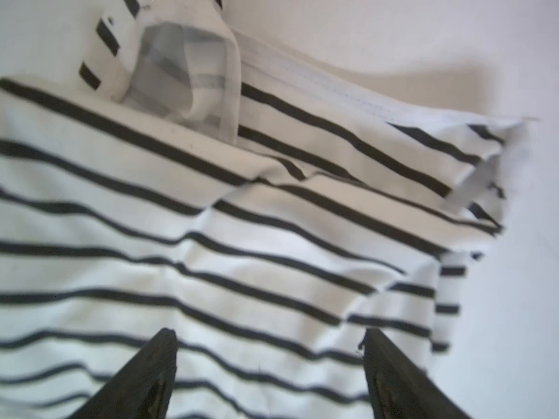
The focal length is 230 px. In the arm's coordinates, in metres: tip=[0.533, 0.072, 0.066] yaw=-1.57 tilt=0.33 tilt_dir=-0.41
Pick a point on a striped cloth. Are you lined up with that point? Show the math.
Striped cloth: at (190, 236)
Spot straight below the gripper: (263, 318)
Offset right in the image ≈ -0.031 m
Offset up in the image ≈ 0.038 m
Image right, in the arm's axes = (cos(yaw), sin(yaw)) = (cos(-1.57), sin(-1.57)) = (0.001, -1.000)
Image up, in the arm's axes = (-sin(yaw), cos(yaw)) = (1.000, 0.001)
Move = offset right * image right + offset up * image up = -0.031 * (0.001, -1.000) + 0.038 * (1.000, 0.001) = (0.038, 0.031) m
Goal = tip + move = (0.533, 0.072) + (0.038, 0.031) = (0.571, 0.103) m
Distance to move = sqrt(0.038^2 + 0.031^2) = 0.049 m
Lined up (within 0.02 m)? 0.049 >= 0.02, so no
